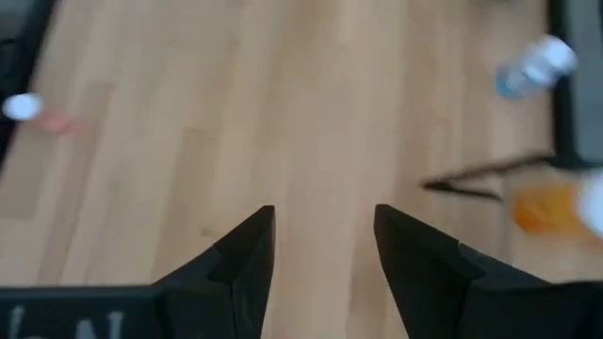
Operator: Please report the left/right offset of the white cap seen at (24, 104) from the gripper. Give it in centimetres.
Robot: 29.7 centimetres left
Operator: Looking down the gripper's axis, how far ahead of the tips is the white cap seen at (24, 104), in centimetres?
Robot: 21.6 centimetres
